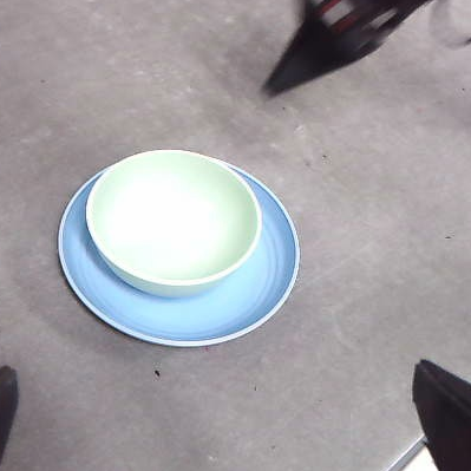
Input: Camera distance of the green bowl at (174, 220)? [millimeters]
Output: 477 mm or so.
Input: Camera view: the blue plate at (268, 280) left or right of the gripper?
Output: From what I can see, right.
Input: Would the gripper have to move left or right to meet the green bowl at (174, 220)?
Output: The green bowl at (174, 220)? left.
